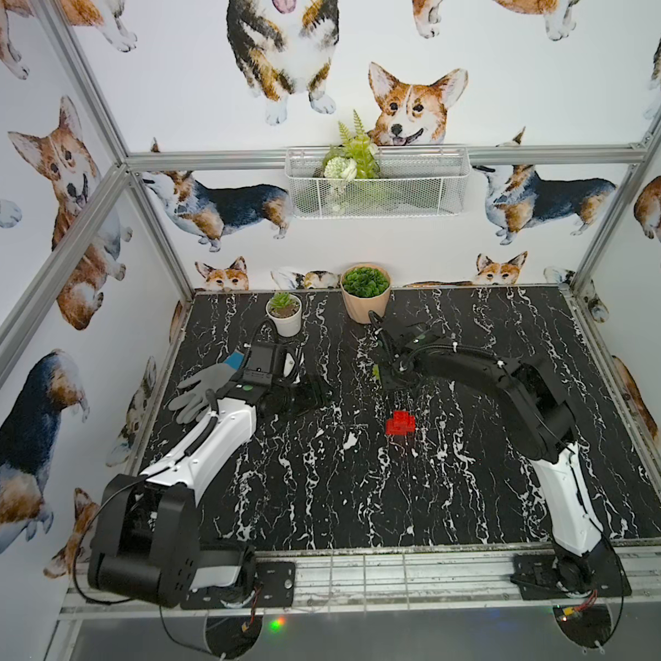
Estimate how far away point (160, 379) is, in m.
1.10
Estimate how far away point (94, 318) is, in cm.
82.3
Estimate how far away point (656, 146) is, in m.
0.92
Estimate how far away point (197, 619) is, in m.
0.72
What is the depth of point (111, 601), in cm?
43.6
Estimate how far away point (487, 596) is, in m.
0.75
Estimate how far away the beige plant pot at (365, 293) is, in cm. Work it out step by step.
Physical size ~ 13.1 cm
Endpoints: (340, 293), (390, 293)
Size in the image = 390 - 340 = 50 px
Focal length ~ 410 px
Depth = focal length * physical size / size in the image = 410 * 13.1 / 50 = 107.4 cm
